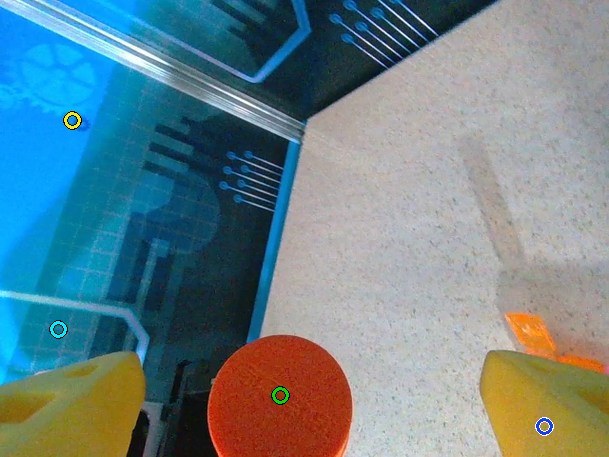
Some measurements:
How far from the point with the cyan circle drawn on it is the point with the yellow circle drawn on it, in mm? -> 387 mm.
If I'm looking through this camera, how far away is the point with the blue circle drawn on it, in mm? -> 71 mm.
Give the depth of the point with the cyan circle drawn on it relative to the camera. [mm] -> 653 mm.
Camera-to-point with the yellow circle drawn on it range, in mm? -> 698 mm.
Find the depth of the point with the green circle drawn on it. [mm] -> 131 mm.
